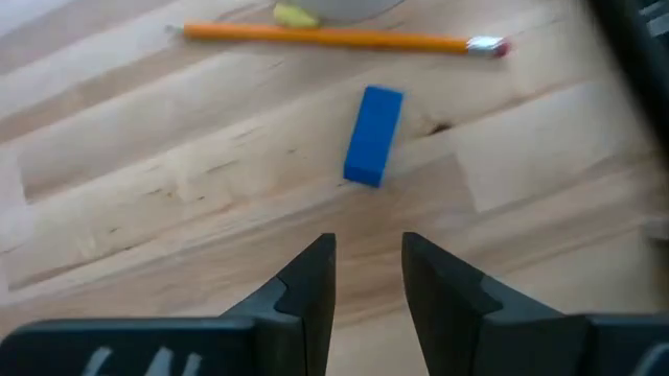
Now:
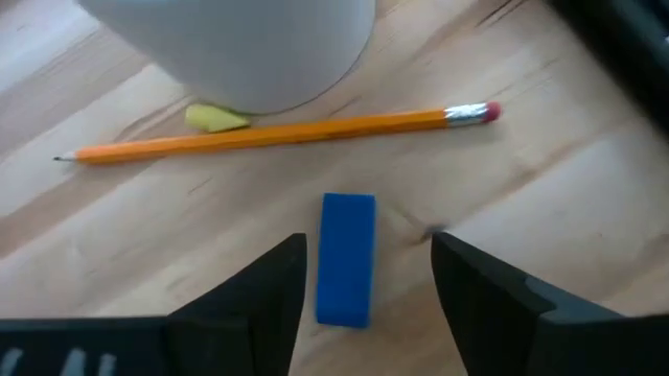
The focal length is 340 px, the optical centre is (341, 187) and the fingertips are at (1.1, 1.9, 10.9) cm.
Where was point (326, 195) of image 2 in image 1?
[368, 88]
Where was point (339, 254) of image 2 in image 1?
[369, 128]
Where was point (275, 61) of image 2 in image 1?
out of view
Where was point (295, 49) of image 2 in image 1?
out of view
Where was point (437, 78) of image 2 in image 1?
[468, 17]
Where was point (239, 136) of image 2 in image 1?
[311, 33]
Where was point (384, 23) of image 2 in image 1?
out of view
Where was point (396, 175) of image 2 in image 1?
[422, 83]
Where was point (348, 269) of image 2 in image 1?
[373, 141]
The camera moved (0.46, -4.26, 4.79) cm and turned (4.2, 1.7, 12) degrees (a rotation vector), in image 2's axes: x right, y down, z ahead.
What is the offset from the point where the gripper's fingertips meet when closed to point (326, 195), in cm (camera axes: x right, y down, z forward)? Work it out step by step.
In image 1: (368, 88)
Lens distortion: small
With the camera's turn undone = (368, 88) rotated by (-4.2, -1.7, -12) degrees = (339, 112)
Parallax in y = 112 − 195 = -83 px
Pixels from centre = 112 − 187 = -75 px
Depth = (focal length × move down − pixels from centre × move ahead) ÷ parallax = (340 × (-4.26) − (-75) × 4.79) ÷ (-83) = (-1448.4 − (-359.25)) ÷ (-83) = -1089.15 ÷ (-83) = 13.1 cm
Right of the camera = (x − centre x) × depth ÷ focal length = (326 − 341) × 13.1 ÷ 340 = -0.6 cm
Down from the camera = (y − centre y) × depth ÷ focal length = (195 − 187) × 13.1 ÷ 340 = 0.3 cm
From the fingertips = (right, down, depth) − fingertips = (-0.6, 0.3, 13.1) − (1.1, 1.9, 10.9) = (-1.7, -1.6, 2.2) cm
If I closed now, would that point be between the fingertips? no
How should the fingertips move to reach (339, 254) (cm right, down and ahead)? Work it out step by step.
In image 1: (369, 128)
Lens distortion: small
With the camera's turn undone = (369, 128) rotated by (-4.2, -1.7, -12) degrees = (349, 150)
Parallax in y = 150 − 254 = -104 px
Pixels from centre = 150 − 187 = -37 px
Depth = (focal length × move down − pixels from centre × move ahead) ÷ parallax = (340 × (-4.26) − (-37) × 4.79) ÷ (-104) = (-1448.4 − (-177.23)) ÷ (-104) = -1271.17 ÷ (-104) = 12.2 cm
Right of the camera = (x − centre x) × depth ÷ focal length = (339 − 341) × 12.2 ÷ 340 = -0.1 cm
Down from the camera = (y − centre y) × depth ÷ focal length = (254 − 187) × 12.2 ÷ 340 = 2.4 cm
From the fingertips = (right, down, depth) − fingertips = (-0.1, 2.4, 12.2) − (1.1, 1.9, 10.9) = (-1.2, 0.5, 1.3) cm
If I closed now, would that point be between the fingertips? maybe
